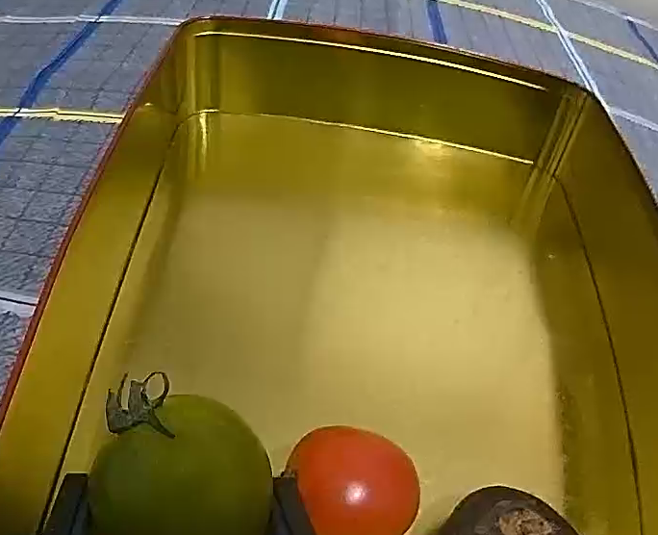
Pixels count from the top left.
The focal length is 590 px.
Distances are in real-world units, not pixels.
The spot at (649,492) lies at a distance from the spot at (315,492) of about 11.2cm.
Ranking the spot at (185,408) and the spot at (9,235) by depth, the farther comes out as the spot at (9,235).
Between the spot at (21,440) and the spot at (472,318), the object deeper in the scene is the spot at (472,318).
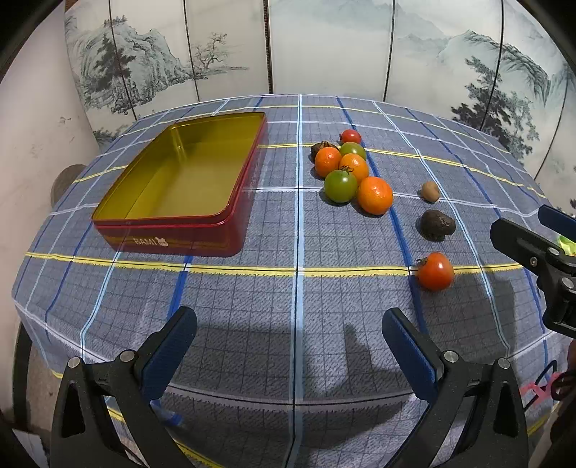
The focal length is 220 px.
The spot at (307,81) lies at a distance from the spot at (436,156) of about 69.9cm.
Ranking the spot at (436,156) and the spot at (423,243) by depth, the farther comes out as the spot at (436,156).
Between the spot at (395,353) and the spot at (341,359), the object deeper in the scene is the spot at (341,359).
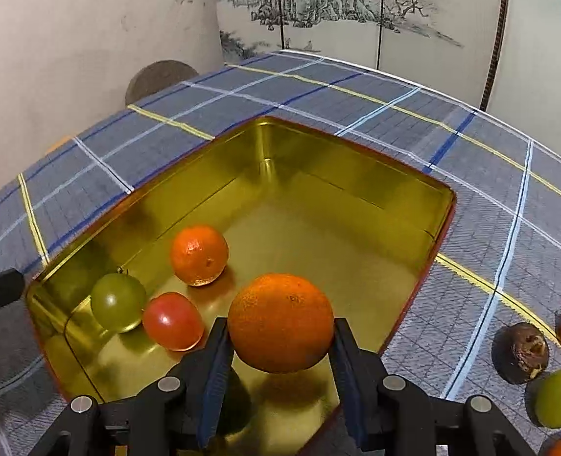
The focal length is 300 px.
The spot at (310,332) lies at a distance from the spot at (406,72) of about 103.1cm.
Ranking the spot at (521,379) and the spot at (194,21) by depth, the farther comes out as the spot at (194,21).
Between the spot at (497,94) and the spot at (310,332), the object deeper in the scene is the spot at (497,94).
